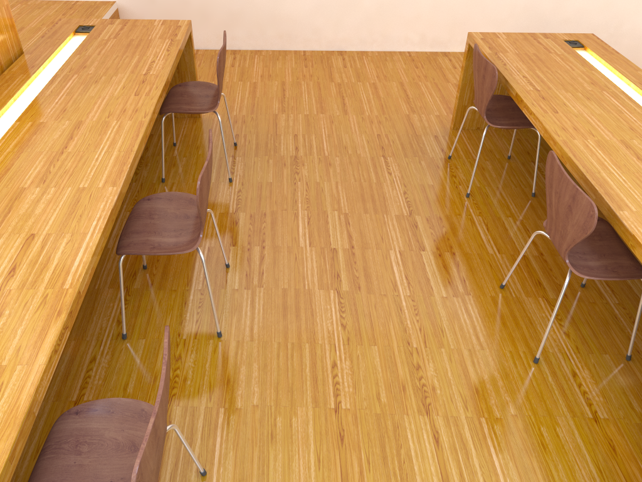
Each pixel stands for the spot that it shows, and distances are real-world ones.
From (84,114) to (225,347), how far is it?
1.11 meters

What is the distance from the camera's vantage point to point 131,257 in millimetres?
2501

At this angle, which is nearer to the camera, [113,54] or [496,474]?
[496,474]

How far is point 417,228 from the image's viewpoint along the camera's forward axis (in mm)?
2739

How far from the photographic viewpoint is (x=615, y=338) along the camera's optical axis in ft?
7.21

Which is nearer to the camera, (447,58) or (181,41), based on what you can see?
(181,41)

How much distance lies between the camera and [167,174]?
306 cm

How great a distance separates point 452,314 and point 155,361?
1180 millimetres

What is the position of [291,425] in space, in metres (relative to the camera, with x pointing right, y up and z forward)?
(-0.10, -0.61, 1.85)

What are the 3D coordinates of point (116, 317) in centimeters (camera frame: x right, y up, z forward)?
(-81, -30, 221)

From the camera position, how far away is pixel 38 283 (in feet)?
4.84

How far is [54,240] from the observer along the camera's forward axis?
162cm

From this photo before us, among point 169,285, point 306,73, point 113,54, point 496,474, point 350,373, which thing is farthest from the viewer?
point 306,73

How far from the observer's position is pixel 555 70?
2812 mm

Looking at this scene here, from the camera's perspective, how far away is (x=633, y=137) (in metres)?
2.25

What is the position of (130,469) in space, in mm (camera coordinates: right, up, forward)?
(-453, -542, 1319)

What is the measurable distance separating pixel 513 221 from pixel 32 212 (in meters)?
2.16

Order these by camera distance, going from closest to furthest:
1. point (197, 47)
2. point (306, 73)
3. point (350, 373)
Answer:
point (350, 373) → point (306, 73) → point (197, 47)

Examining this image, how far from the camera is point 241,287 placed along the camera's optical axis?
7.78 feet

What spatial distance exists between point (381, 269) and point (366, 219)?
38cm

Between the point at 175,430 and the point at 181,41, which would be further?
the point at 181,41

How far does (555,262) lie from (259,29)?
3.15m

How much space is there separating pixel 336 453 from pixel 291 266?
0.93m
